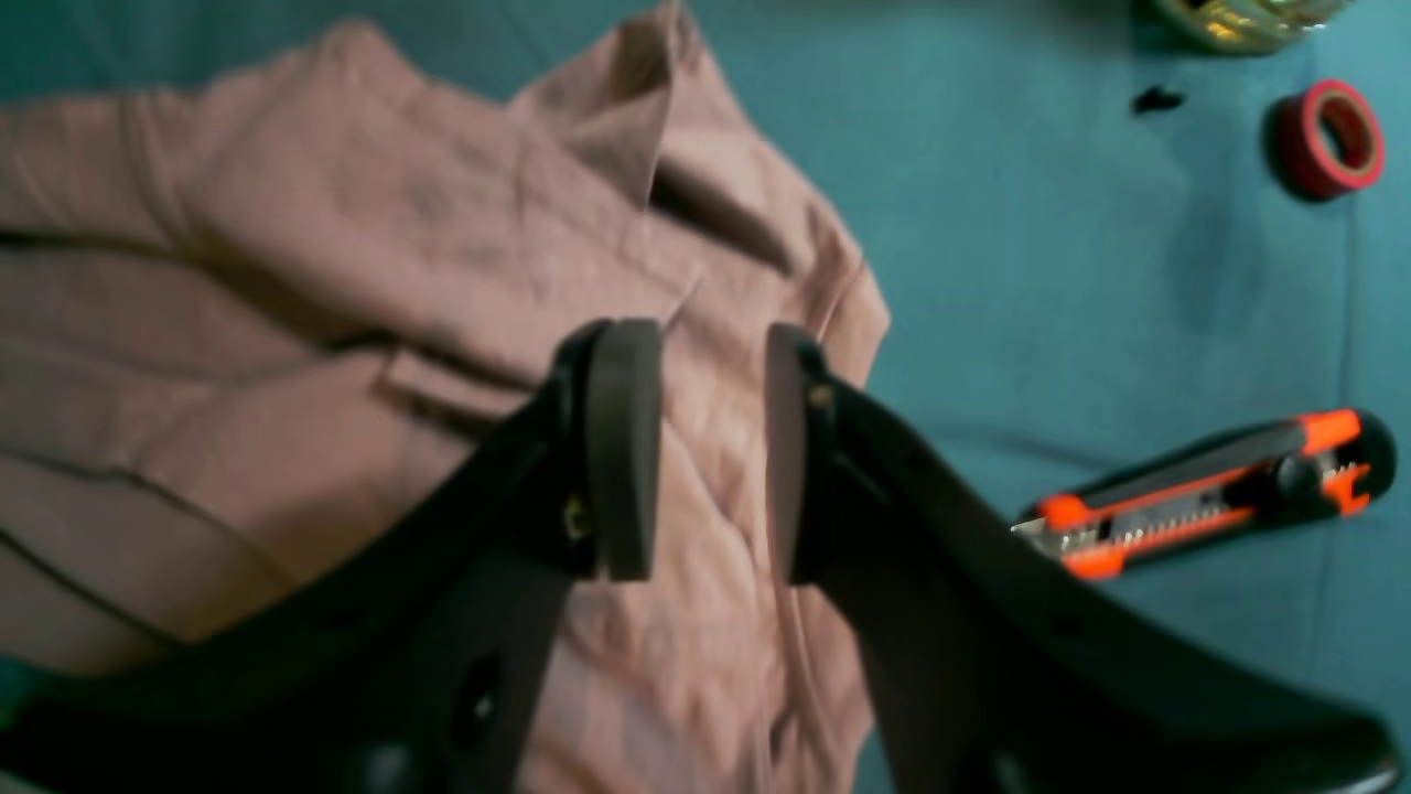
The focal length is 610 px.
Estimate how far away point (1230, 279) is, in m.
0.246
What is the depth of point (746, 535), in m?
0.216
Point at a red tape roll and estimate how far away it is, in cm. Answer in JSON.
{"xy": [1328, 137], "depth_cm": 25.0}
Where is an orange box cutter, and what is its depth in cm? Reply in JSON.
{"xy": [1203, 496], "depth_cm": 22.6}
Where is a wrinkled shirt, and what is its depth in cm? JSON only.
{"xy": [331, 310], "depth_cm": 20.1}
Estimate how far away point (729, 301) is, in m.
0.221
